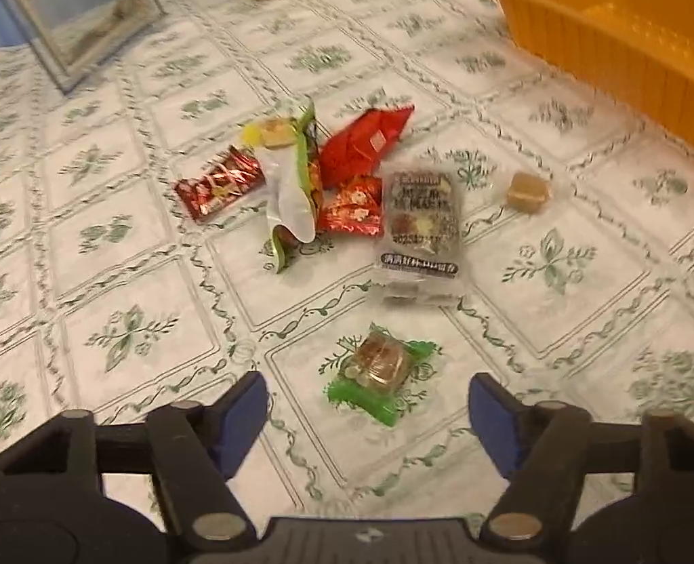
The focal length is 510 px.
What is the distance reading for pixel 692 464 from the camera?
0.07 m

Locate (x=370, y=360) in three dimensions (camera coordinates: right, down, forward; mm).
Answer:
(9, 32, 206)

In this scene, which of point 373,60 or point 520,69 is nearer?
point 520,69

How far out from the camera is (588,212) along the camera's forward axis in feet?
0.83

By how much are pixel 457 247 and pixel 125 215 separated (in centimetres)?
20.6

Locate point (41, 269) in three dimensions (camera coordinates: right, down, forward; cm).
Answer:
(-19.7, -0.6, 28.3)

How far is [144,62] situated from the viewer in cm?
42.8

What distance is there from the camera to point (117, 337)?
0.24 m

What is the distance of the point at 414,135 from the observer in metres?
0.31

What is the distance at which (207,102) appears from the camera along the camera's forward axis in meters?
0.36

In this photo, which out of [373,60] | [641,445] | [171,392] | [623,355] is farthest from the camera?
[373,60]

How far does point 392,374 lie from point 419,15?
0.35m

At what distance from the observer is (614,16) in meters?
0.39

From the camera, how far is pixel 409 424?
7.88 inches

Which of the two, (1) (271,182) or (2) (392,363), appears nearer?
(2) (392,363)

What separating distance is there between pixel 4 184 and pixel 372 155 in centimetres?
30.9

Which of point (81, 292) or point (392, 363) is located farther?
point (81, 292)

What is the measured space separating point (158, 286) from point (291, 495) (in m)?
0.14

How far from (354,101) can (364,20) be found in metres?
0.13

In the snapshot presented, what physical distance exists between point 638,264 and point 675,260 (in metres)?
0.02

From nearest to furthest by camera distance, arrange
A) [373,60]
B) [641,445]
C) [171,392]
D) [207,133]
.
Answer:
1. [641,445]
2. [171,392]
3. [207,133]
4. [373,60]

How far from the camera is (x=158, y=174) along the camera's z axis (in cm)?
32.1

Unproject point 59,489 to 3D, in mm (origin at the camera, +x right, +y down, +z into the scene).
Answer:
(-44, 32, 64)
